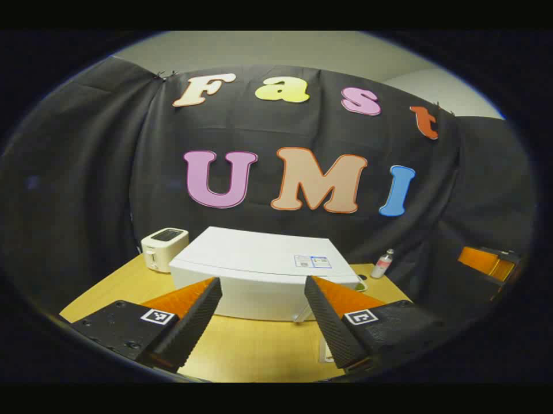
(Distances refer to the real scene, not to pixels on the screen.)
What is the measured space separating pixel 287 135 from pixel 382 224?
1.921 feet

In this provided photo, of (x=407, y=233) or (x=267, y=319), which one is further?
(x=407, y=233)

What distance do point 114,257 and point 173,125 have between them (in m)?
0.77

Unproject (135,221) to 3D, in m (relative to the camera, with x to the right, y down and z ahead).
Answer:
(-0.679, 0.078, 0.695)

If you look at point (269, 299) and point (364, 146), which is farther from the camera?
point (364, 146)

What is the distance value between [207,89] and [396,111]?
0.85m

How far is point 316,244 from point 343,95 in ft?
2.29

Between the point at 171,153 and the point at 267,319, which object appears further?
the point at 171,153

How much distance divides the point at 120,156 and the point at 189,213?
17.55 inches

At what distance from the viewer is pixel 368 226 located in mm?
715

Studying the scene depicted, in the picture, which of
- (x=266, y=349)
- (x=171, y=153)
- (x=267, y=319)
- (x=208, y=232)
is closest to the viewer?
(x=266, y=349)

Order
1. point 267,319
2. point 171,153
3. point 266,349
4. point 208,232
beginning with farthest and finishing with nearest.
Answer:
1. point 171,153
2. point 208,232
3. point 267,319
4. point 266,349

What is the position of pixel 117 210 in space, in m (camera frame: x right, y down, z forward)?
(-0.706, 0.012, 0.593)

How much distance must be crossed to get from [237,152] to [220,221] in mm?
326

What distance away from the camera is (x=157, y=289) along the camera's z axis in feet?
1.52

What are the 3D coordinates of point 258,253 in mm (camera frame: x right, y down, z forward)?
(-43, 131, 443)

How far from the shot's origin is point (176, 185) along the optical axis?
2.329 feet

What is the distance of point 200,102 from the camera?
649 millimetres

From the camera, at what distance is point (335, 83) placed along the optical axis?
604 mm

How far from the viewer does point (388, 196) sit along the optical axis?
67.9cm

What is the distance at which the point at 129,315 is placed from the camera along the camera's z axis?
0.176ft

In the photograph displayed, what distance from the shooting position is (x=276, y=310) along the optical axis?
1.191ft

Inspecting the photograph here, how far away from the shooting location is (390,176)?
66.3cm
